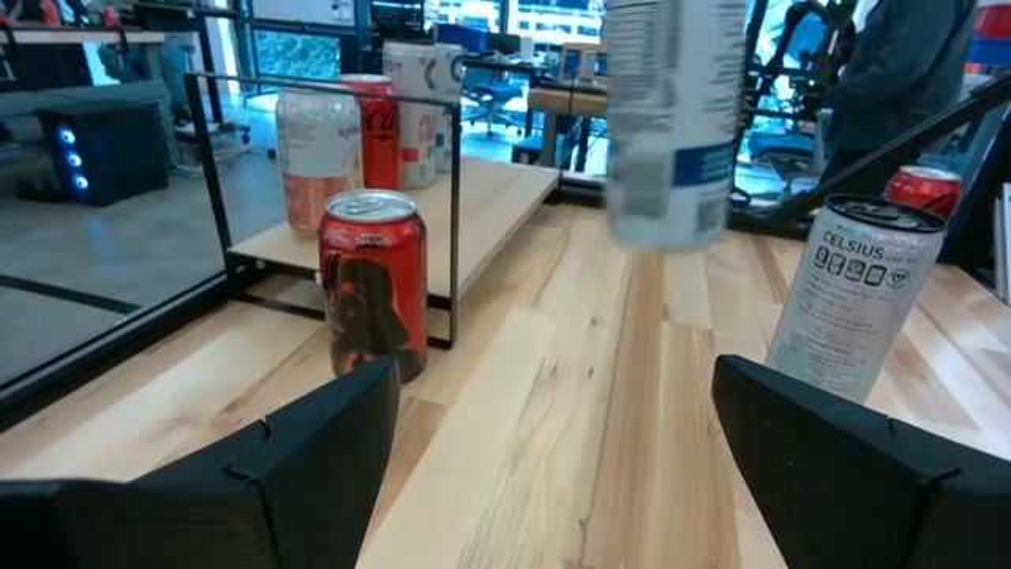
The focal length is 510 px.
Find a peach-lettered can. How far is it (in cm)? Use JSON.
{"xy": [318, 116], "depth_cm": 38.2}
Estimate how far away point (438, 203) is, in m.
0.529
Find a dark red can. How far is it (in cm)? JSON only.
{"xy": [924, 188], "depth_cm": 66.2}
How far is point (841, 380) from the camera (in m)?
0.283
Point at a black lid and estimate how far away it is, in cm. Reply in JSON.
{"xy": [869, 211], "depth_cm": 26.0}
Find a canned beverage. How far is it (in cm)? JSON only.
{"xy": [373, 253], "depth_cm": 28.2}
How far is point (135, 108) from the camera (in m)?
2.849
